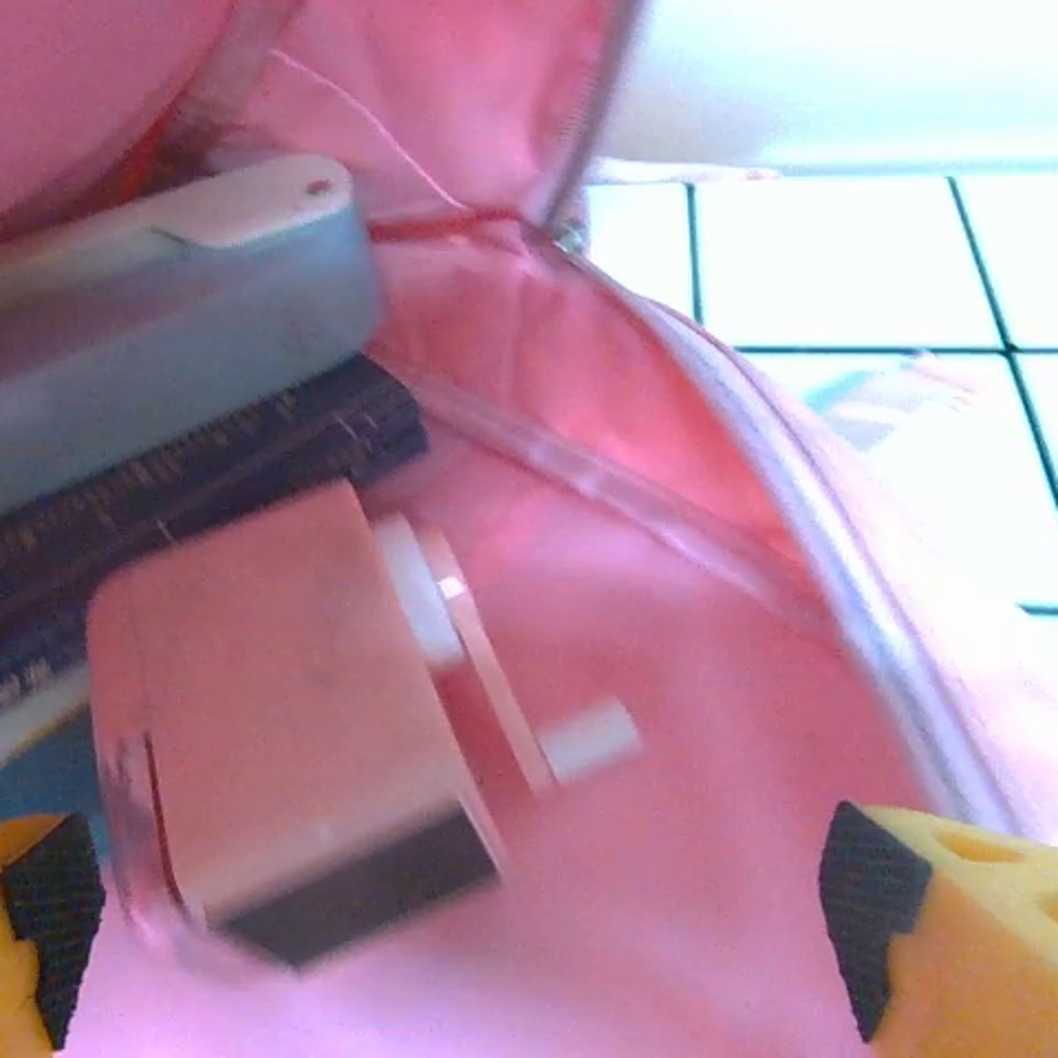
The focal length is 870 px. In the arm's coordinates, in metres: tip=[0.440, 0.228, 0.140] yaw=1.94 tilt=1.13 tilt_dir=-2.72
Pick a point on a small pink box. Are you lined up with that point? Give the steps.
Small pink box: pixel (289, 706)
Spot straight below the gripper: (517, 1010)
Error right in the image ≈ -0.033 m
Error up in the image ≈ 0.040 m
Image right, in the arm's axes = (cos(yaw), sin(yaw)) = (cos(1.94), sin(1.94)) = (-0.361, 0.933)
Image up, in the arm's axes = (-sin(yaw), cos(yaw)) = (-0.933, -0.361)
Move = error right * image right + error up * image up = -0.033 * (-0.361, 0.933) + 0.040 * (-0.933, -0.361) = (-0.025, -0.045) m
New position = tip + move = (0.440, 0.228) + (-0.025, -0.045) = (0.415, 0.183) m
Distance to move = sqrt((-0.025)^2 + (-0.045)^2) = 0.051 m
Lined up (within 0.02 m)? 0.051 >= 0.02, so no
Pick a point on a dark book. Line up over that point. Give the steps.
Dark book: pixel (243, 477)
Spot straight below the gripper: (517, 1010)
Error right in the image ≈ -0.057 m
Error up in the image ≈ 0.111 m
Image right, in the arm's axes = (cos(yaw), sin(yaw)) = (cos(1.94), sin(1.94)) = (-0.361, 0.933)
Image up, in the arm's axes = (-sin(yaw), cos(yaw)) = (-0.933, -0.361)
Move = error right * image right + error up * image up = -0.057 * (-0.361, 0.933) + 0.111 * (-0.933, -0.361) = (-0.083, -0.093) m
New position = tip + move = (0.440, 0.228) + (-0.083, -0.093) = (0.357, 0.135) m
Distance to move = sqrt((-0.083)^2 + (-0.093)^2) = 0.125 m
Lined up to begin with (within 0.02 m)? 0.125 >= 0.02, so no
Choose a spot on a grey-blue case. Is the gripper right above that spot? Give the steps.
Grey-blue case: pixel (45, 386)
Spot straight below the gripper: (517, 1010)
Error right in the image ≈ -0.096 m
Error up in the image ≈ 0.119 m
Image right, in the arm's axes = (cos(yaw), sin(yaw)) = (cos(1.94), sin(1.94)) = (-0.361, 0.933)
Image up, in the arm's axes = (-sin(yaw), cos(yaw)) = (-0.933, -0.361)
Move = error right * image right + error up * image up = -0.096 * (-0.361, 0.933) + 0.119 * (-0.933, -0.361) = (-0.076, -0.133) m
New position = tip + move = (0.440, 0.228) + (-0.076, -0.133) = (0.364, 0.095) m
Distance to move = sqrt((-0.076)^2 + (-0.133)^2) = 0.153 m
Lined up (within 0.02 m)? 0.153 >= 0.02, so no
